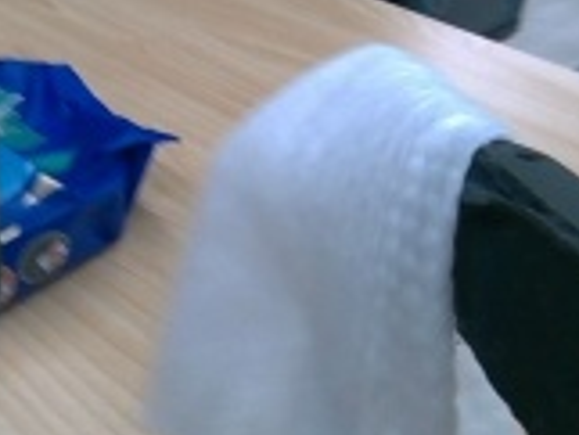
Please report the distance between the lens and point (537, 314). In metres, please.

I'd estimate 0.084 metres.

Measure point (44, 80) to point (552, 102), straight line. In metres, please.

Best guess: 0.278 metres.

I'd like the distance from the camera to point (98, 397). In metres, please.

I'd say 0.248 metres.

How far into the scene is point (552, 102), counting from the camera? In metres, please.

The camera is 0.458 metres from point (552, 102).

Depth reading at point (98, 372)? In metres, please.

It's 0.256 metres away.

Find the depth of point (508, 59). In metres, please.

Estimated at 0.499 metres.

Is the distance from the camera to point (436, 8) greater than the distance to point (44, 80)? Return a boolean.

True

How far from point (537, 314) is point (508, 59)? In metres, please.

About 0.442 metres.

